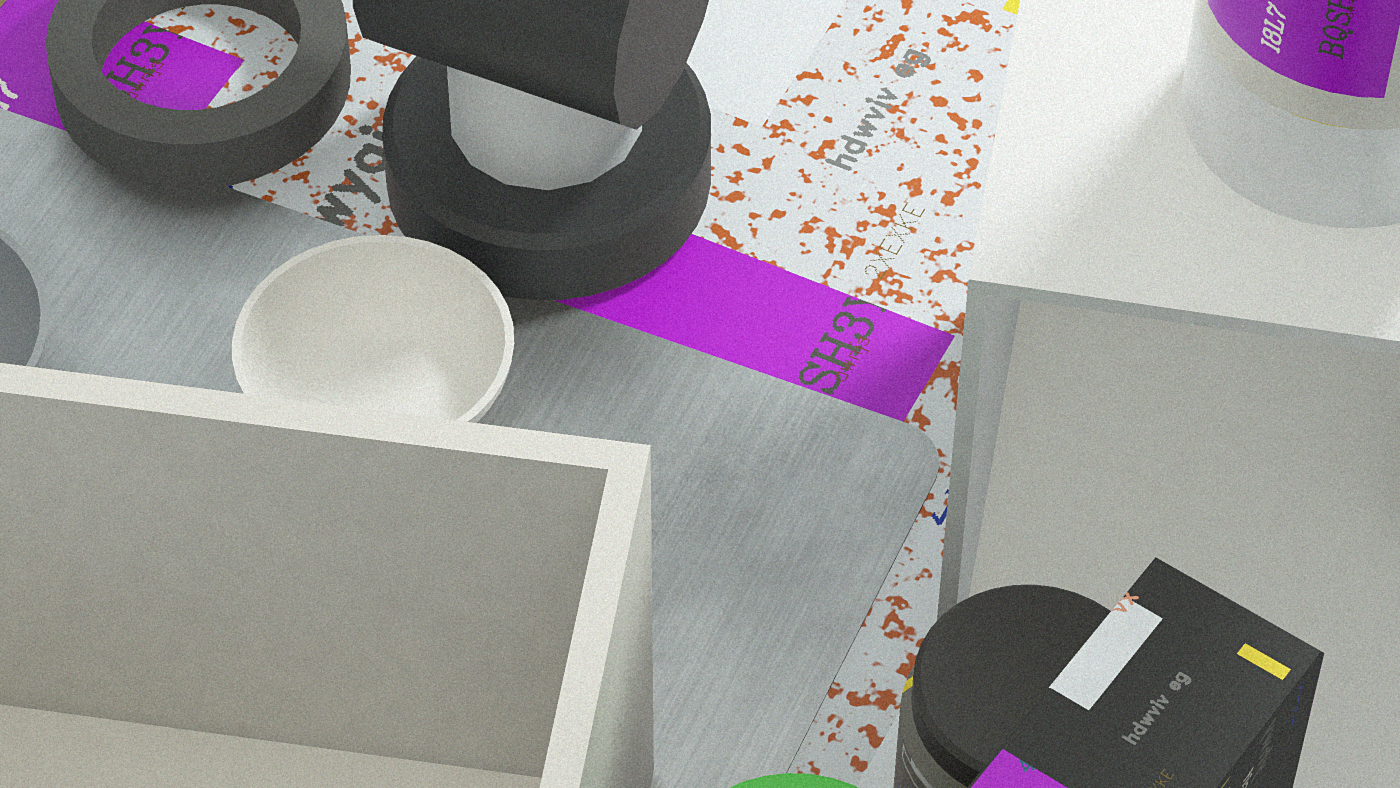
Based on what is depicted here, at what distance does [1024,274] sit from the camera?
1.025 metres

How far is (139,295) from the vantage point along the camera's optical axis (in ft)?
4.352

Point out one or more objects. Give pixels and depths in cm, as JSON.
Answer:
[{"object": "bowl", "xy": [377, 330], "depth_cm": 131.1}]

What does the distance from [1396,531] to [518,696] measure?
0.307 metres

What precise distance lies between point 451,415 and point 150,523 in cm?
18.4

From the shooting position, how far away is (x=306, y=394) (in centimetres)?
129.4

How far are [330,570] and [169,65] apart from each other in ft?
1.092

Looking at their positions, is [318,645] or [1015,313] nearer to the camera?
[318,645]

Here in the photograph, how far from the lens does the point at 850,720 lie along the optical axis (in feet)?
3.996

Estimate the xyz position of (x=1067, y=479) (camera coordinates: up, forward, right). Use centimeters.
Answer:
(-2.9, 127.2, 12.4)

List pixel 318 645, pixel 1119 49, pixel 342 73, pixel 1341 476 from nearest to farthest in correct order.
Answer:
1. pixel 1119 49
2. pixel 318 645
3. pixel 1341 476
4. pixel 342 73

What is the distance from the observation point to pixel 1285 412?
1290mm

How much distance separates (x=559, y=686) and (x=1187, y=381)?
0.271 m

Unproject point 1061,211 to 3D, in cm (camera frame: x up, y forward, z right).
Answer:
(5.0, 103.9, 10.0)

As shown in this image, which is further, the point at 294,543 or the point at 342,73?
the point at 342,73

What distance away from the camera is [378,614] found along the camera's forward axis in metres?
1.141

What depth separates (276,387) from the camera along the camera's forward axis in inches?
50.72

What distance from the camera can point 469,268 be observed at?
1.296 metres
